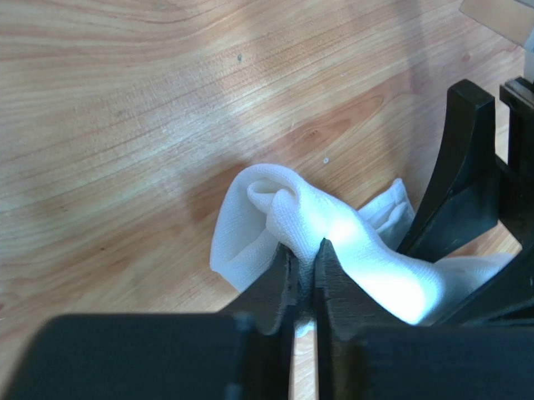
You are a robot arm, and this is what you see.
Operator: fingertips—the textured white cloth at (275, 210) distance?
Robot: Roughly 1.2 inches
